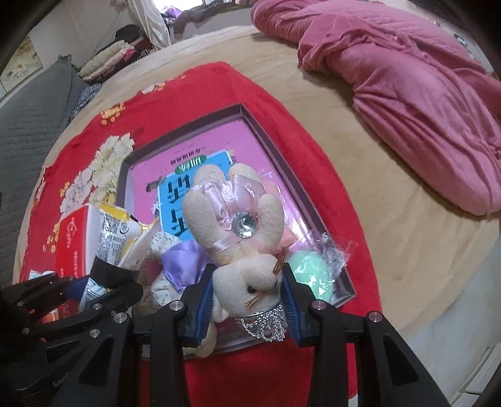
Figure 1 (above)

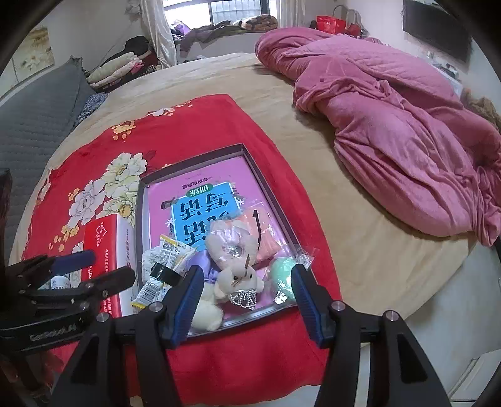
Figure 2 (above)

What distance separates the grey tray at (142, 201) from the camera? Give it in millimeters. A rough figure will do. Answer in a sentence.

The camera depth at the grey tray at (142, 201) is 327 mm.

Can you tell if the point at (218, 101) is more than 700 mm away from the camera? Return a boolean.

false

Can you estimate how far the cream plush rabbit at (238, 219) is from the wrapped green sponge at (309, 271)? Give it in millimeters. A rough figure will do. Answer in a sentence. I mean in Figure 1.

The vector from the wrapped green sponge at (309, 271) to the cream plush rabbit at (238, 219) has a length of 71 mm.

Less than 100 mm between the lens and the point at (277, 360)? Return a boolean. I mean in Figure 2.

false

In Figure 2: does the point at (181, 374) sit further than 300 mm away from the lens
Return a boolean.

false

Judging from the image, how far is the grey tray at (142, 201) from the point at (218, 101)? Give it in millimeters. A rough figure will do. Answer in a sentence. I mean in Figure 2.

distance from the grey tray at (142, 201) to the point at (218, 101) is roughly 418 mm

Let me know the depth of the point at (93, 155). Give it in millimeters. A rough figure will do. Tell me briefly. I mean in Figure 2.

The point at (93, 155) sits 472 mm from the camera.

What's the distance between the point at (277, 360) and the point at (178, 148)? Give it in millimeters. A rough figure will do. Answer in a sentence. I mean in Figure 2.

The segment joining the point at (277, 360) and the point at (178, 148) has a length of 471 mm.

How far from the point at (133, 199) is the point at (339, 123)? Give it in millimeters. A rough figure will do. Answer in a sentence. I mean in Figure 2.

The actual distance between the point at (339, 123) and the point at (133, 199) is close to 464 mm.

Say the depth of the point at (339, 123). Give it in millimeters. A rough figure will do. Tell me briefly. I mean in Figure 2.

The depth of the point at (339, 123) is 336 mm.

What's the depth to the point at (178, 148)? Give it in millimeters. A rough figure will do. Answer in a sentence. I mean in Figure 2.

Along the camera's viewing axis, the point at (178, 148) is 429 mm out.

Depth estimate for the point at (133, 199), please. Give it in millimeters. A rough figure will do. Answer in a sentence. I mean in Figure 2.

In camera coordinates, the point at (133, 199) has a depth of 352 mm.

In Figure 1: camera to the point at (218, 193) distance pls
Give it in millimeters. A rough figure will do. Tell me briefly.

The depth of the point at (218, 193) is 106 mm.

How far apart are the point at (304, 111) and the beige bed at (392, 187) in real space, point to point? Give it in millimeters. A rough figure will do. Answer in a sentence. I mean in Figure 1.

The segment joining the point at (304, 111) and the beige bed at (392, 187) has a length of 197 mm.

